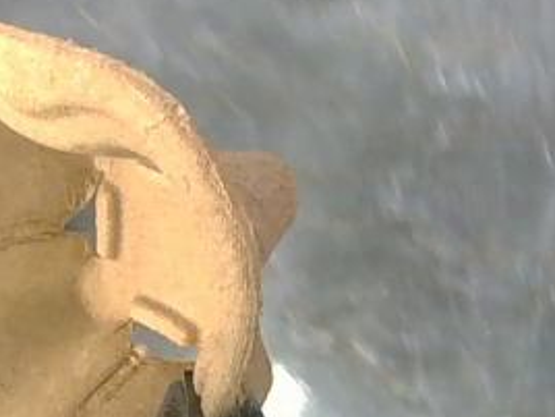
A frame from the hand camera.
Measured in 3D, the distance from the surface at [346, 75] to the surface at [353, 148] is 4 cm.
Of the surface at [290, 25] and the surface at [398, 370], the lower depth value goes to the surface at [398, 370].
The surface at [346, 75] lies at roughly 47 cm from the camera.
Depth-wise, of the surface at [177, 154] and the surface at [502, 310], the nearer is the surface at [177, 154].
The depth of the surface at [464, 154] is 43 cm.
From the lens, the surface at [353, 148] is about 46 cm away.
